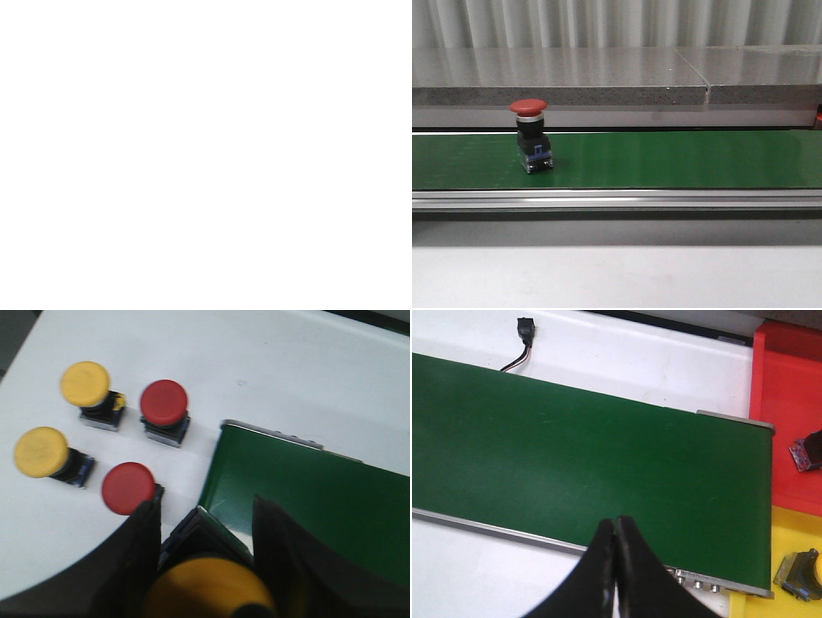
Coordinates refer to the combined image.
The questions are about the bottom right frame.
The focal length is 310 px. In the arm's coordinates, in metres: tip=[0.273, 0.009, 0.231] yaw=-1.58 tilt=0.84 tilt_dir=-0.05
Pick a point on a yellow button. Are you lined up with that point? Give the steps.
Yellow button: at (819, 568)
Spot straight below the gripper: (615, 586)
Error right in the image ≈ 0.163 m
Error up in the image ≈ 0.010 m
Image right, in the arm's axes = (cos(yaw), sin(yaw)) = (cos(-1.58), sin(-1.58)) = (-0.009, -1.000)
Image up, in the arm's axes = (-sin(yaw), cos(yaw)) = (1.000, -0.009)
Move = error right * image right + error up * image up = 0.163 * (-0.009, -1.000) + 0.010 * (1.000, -0.009) = (0.009, -0.163) m
Goal = tip + move = (0.273, 0.009) + (0.009, -0.163) = (0.282, -0.154) m
Length of the move = sqrt(0.009^2 + (-0.163)^2) = 0.163 m
Lined up (within 0.02 m)? 0.163 >= 0.02, so no
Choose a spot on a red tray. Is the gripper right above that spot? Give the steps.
Red tray: at (786, 387)
Spot straight below the gripper: (615, 586)
Error right in the image ≈ 0.229 m
Error up in the image ≈ 0.241 m
Image right, in the arm's axes = (cos(yaw), sin(yaw)) = (cos(-1.58), sin(-1.58)) = (-0.009, -1.000)
Image up, in the arm's axes = (-sin(yaw), cos(yaw)) = (1.000, -0.009)
Move = error right * image right + error up * image up = 0.229 * (-0.009, -1.000) + 0.241 * (1.000, -0.009) = (0.239, -0.231) m
Goal = tip + move = (0.273, 0.009) + (0.239, -0.231) = (0.512, -0.222) m
Length of the move = sqrt(0.239^2 + (-0.231)^2) = 0.332 m
Lined up (within 0.02 m)? 0.332 >= 0.02, so no
